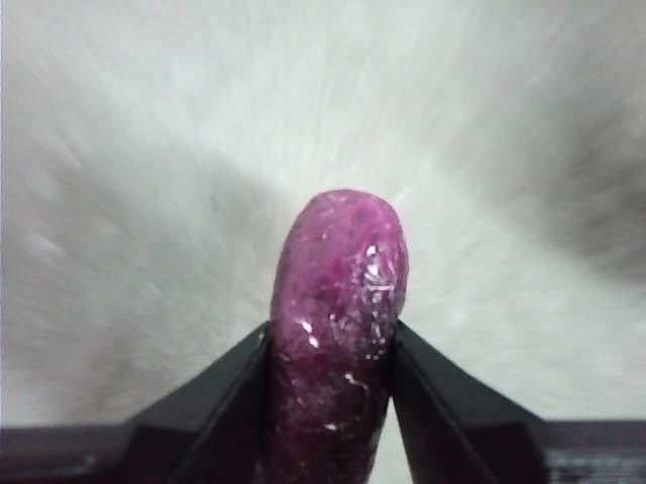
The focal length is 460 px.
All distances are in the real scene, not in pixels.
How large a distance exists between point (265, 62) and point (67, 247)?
0.15 m

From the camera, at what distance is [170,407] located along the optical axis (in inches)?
3.30

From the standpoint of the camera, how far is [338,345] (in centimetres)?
10.5

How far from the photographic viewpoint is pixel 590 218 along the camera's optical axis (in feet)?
0.83

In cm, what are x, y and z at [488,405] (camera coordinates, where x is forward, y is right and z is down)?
(8.4, 2.9, 3.0)

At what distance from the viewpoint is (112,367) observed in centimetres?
23.4

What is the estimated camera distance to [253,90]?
26.7cm

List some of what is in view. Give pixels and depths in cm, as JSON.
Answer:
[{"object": "eggplant", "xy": [337, 303], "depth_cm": 10.4}]

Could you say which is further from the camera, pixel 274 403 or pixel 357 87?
pixel 357 87

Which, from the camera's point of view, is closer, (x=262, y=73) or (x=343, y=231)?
(x=343, y=231)

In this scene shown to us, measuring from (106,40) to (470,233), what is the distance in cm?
23.8

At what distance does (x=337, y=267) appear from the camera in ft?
0.35

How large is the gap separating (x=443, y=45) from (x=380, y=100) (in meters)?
0.05

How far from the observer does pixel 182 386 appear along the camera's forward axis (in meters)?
0.09

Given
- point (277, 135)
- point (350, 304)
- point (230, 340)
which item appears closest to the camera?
point (350, 304)

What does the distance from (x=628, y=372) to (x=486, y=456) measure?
0.21 m

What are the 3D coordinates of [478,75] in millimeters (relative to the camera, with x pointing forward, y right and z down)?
(269, 87, -98)

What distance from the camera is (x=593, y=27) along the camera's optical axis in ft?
0.90
